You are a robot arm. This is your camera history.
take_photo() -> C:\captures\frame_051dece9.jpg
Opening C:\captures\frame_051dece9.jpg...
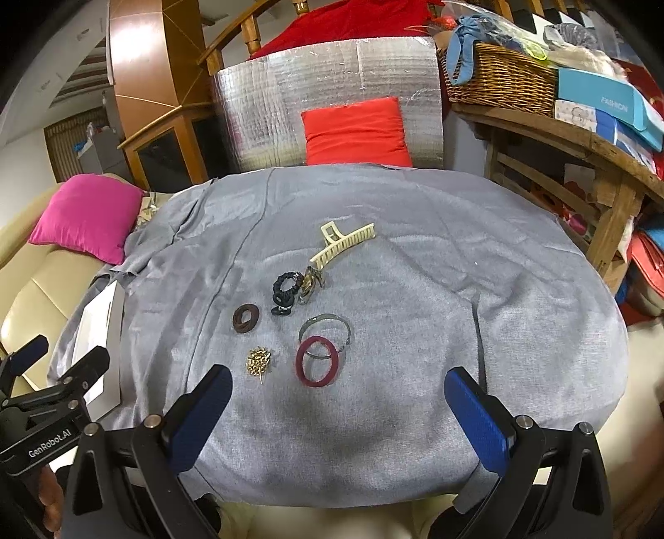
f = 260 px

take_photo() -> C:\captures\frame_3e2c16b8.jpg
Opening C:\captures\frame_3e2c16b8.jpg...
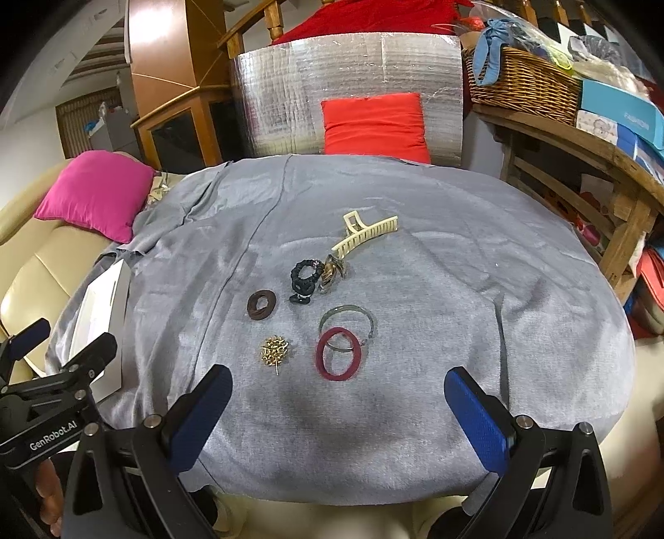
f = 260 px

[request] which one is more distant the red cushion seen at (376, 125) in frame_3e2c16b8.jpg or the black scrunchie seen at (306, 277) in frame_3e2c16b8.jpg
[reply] the red cushion
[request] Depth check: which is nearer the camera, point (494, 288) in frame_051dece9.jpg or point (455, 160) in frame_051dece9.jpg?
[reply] point (494, 288) in frame_051dece9.jpg
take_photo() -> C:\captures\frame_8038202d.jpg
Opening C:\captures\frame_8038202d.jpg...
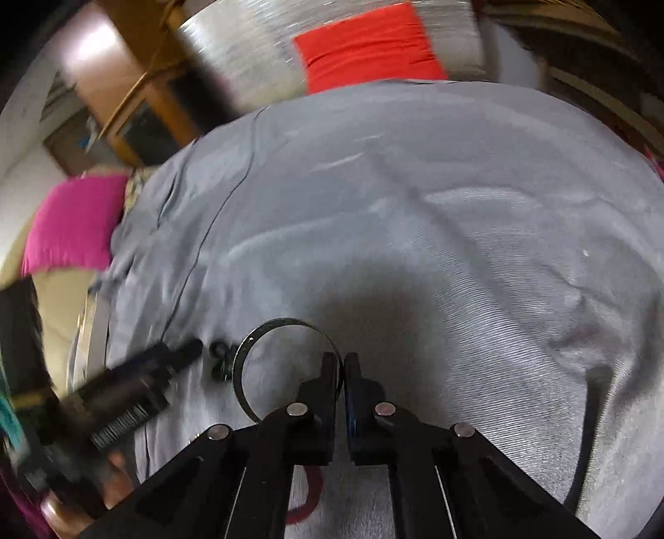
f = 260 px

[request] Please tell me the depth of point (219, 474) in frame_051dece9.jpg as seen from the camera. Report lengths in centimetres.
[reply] around 22.2 centimeters
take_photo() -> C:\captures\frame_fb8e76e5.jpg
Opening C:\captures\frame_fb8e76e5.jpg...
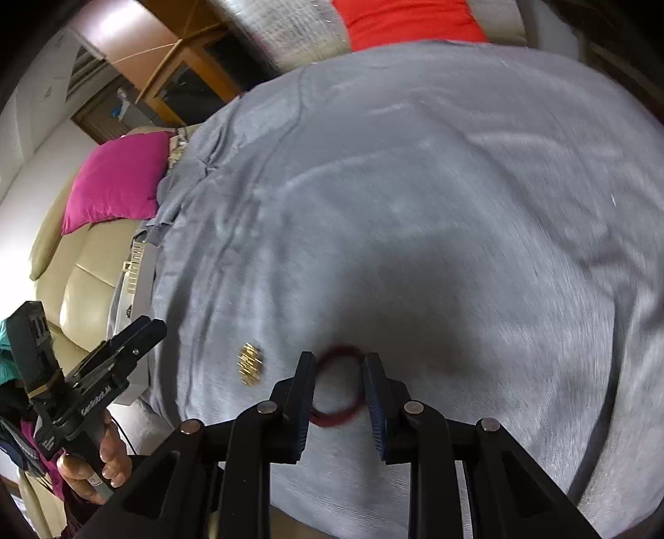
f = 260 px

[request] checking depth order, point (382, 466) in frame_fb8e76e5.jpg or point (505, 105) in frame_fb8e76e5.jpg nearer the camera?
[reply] point (382, 466) in frame_fb8e76e5.jpg
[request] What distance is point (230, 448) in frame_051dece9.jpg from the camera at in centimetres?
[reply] around 23.1 centimeters
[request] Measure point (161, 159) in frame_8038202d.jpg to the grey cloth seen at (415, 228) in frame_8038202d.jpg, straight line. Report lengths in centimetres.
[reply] around 111.9 centimeters
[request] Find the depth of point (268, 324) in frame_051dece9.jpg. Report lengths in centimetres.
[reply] around 34.3 centimeters
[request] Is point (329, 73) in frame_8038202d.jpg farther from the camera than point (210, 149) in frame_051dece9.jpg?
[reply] no
